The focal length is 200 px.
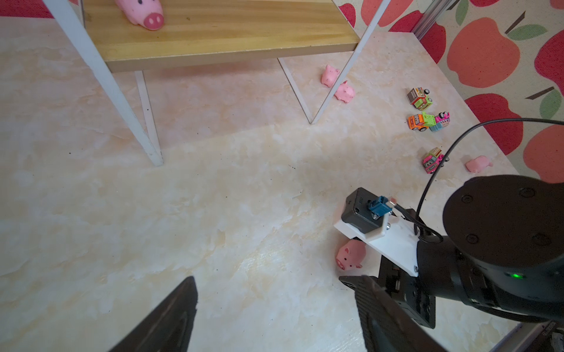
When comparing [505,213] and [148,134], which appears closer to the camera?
[505,213]

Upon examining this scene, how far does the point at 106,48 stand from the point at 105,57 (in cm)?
1.0

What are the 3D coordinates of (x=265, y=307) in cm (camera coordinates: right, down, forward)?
(-1.5, 16.6, 25.8)

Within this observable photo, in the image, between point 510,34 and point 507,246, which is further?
point 510,34

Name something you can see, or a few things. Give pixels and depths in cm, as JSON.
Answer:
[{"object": "lone pig", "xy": [477, 163], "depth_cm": 44.2}]

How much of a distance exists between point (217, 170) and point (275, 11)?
0.710ft

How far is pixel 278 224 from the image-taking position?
1.001 ft

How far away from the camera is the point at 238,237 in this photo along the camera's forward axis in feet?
0.93

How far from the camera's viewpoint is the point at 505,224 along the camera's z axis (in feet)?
0.40

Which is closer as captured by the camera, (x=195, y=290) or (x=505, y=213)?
(x=195, y=290)

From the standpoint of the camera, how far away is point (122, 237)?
0.25 meters

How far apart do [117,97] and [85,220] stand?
167mm

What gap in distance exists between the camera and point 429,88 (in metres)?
0.56

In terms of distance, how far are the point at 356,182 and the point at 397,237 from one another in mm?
168

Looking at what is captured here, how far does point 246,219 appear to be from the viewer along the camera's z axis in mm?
296

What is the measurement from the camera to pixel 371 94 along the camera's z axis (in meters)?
0.49

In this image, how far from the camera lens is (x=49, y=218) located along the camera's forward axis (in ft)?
0.79

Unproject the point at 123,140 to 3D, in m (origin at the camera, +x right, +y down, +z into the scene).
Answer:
(-0.233, -0.044, 0.299)
